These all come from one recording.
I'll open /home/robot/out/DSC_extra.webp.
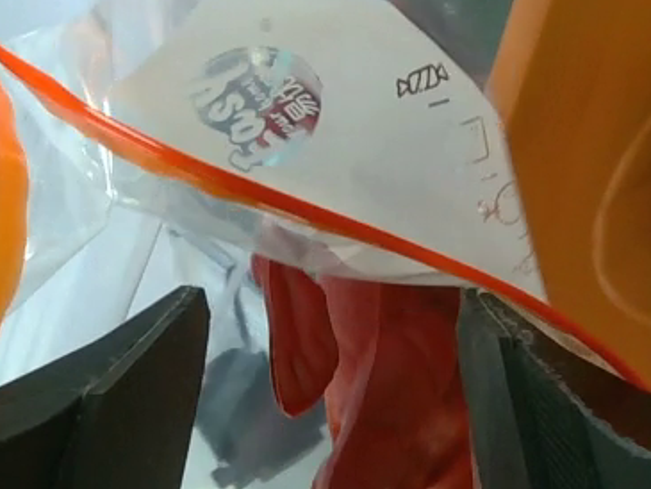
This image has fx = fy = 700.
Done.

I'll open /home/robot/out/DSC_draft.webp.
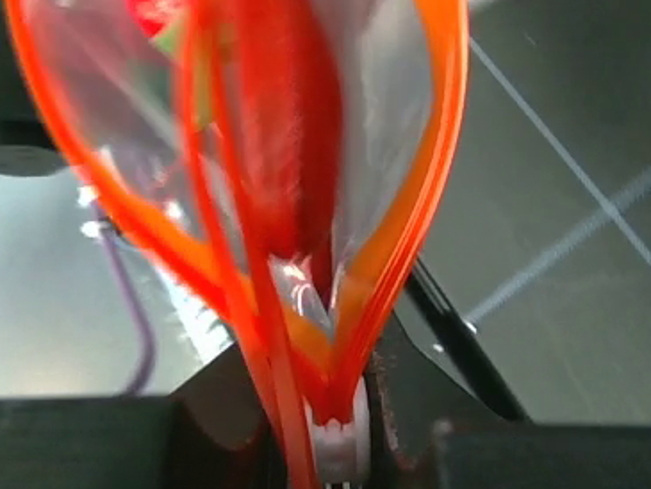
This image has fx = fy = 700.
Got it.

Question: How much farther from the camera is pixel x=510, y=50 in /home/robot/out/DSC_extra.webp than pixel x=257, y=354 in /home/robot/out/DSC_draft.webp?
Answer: 1.5 inches

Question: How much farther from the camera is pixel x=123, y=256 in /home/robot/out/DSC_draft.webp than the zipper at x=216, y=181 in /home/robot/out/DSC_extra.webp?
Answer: 10.9 inches

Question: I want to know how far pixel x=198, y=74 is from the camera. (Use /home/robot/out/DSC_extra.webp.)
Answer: 5.8 inches

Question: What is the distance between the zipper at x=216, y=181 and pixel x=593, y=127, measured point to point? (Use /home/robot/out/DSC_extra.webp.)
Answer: 3.8 inches

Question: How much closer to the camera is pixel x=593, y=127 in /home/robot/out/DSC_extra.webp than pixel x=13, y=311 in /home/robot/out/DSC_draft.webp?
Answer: 13.1 inches

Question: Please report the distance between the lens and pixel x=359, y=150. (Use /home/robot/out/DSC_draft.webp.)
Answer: 4.5 inches

